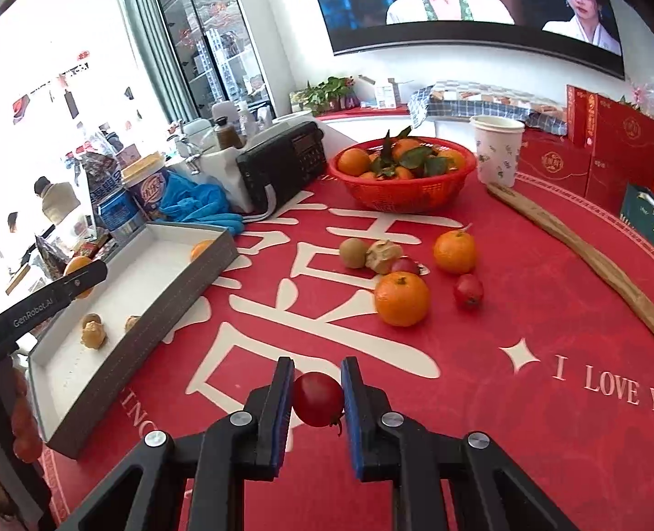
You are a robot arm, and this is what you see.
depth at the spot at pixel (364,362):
6.7 in.
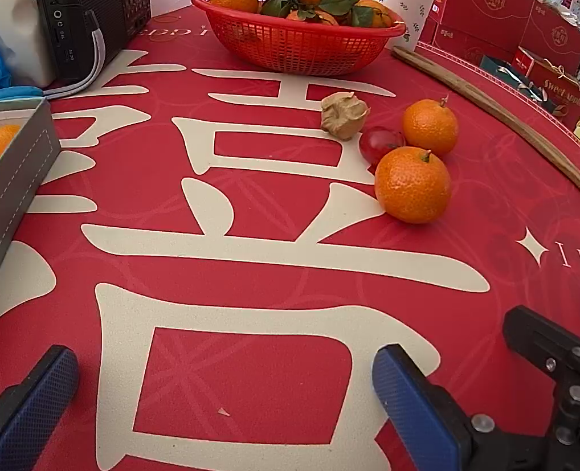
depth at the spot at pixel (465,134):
9.2 in.
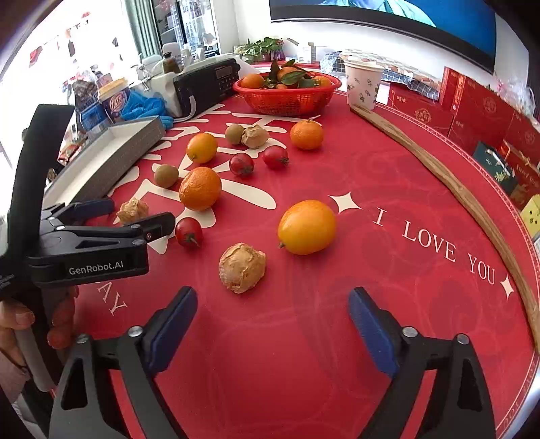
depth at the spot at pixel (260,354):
4.1 in.
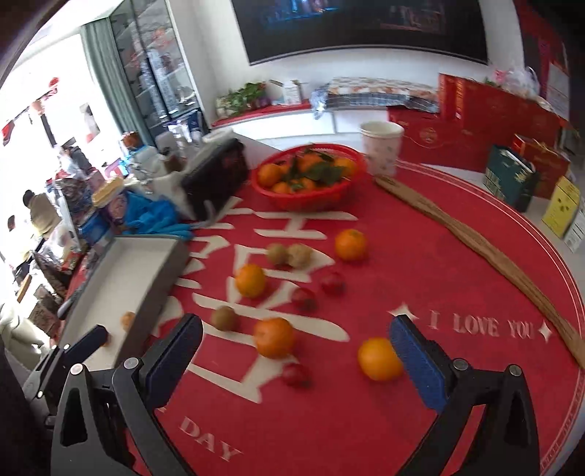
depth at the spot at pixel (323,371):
6.9 in.
